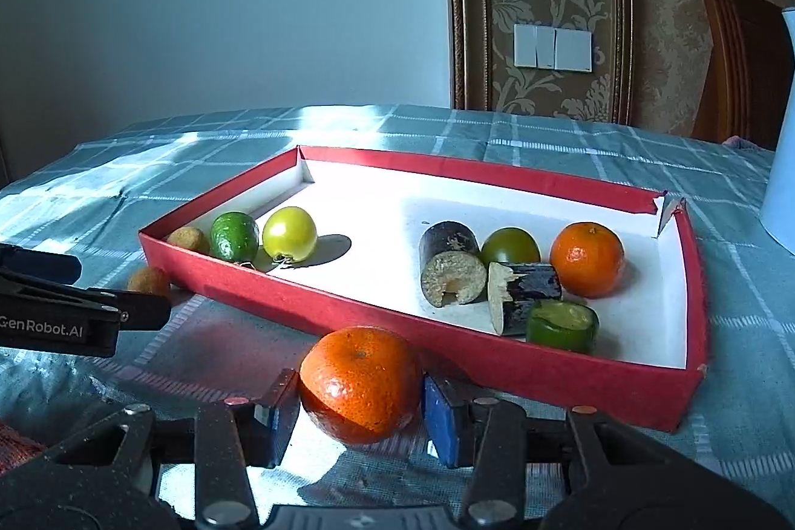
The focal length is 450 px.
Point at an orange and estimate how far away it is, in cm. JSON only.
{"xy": [359, 388], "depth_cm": 12.5}
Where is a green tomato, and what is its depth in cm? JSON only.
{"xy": [289, 235], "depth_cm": 26.6}
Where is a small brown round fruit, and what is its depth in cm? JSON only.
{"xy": [147, 279], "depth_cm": 24.4}
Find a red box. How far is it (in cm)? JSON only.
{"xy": [659, 317], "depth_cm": 21.0}
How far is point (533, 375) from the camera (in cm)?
16.5
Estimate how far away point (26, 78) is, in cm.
87.0
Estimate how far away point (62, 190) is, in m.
0.481
